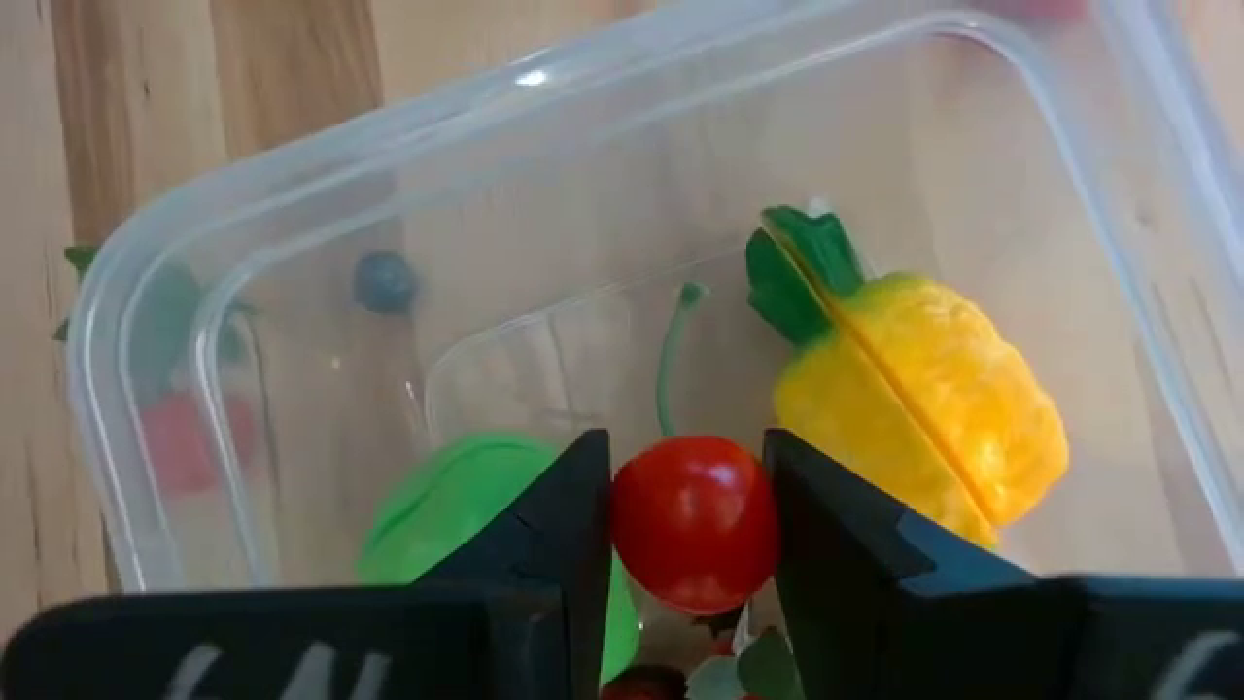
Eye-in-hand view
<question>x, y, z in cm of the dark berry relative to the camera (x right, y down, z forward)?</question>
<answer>(-6.2, -1.8, 16.1)</answer>
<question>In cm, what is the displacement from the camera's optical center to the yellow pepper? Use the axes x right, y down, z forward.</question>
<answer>(5.1, 0.6, 11.3)</answer>
